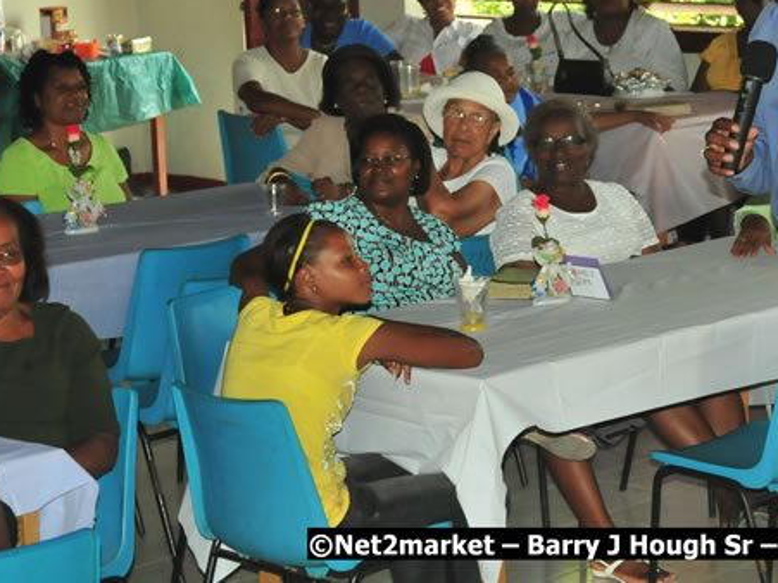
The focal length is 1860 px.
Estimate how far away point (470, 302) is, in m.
4.668
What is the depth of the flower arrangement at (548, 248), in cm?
500.0
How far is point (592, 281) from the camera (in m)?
5.004
